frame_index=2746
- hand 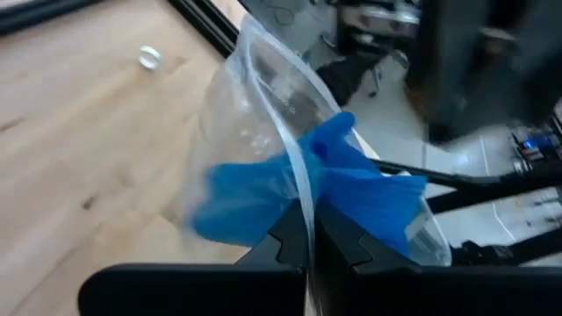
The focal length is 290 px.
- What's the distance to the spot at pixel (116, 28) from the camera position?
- I'd say 43.7 cm.
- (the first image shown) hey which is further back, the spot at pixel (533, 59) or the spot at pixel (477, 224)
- the spot at pixel (477, 224)
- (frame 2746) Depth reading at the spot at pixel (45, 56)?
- It's 35.9 cm away.
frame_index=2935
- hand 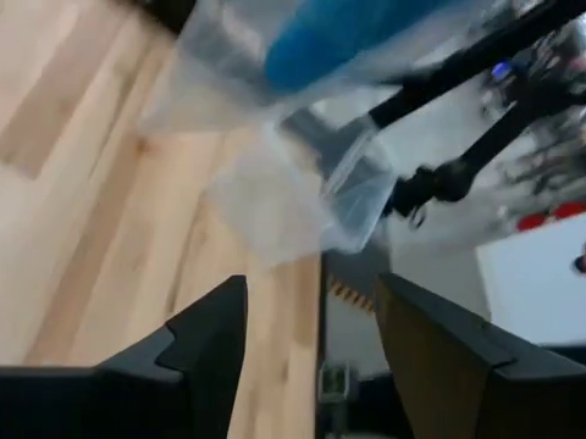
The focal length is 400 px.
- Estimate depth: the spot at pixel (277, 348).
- Somewhere near 51.6 cm.
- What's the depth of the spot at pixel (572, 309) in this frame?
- 297.8 cm, roughly.
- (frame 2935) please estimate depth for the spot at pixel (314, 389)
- That's 53.9 cm.
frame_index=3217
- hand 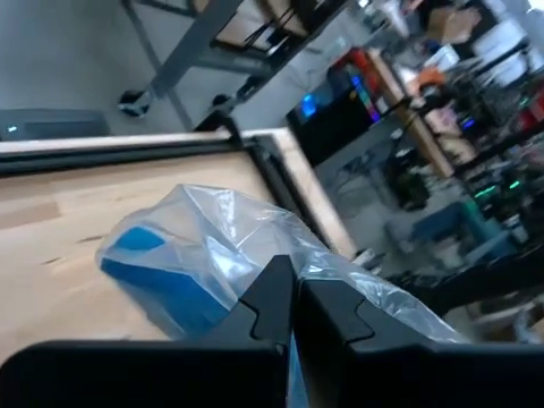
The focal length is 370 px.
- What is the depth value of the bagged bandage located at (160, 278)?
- Depth: 11.2 cm.
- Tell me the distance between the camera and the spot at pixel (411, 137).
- That's 196.4 cm.
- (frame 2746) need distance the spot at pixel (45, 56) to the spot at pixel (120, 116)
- I'd say 11.1 cm.
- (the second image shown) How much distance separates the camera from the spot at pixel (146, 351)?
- Depth: 6.2 cm.
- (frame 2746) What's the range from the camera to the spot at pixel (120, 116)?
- It's about 39.0 cm away.
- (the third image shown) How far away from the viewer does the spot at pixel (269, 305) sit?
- I'd estimate 7.1 cm.
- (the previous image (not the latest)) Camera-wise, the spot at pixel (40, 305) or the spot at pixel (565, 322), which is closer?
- The spot at pixel (40, 305) is closer to the camera.
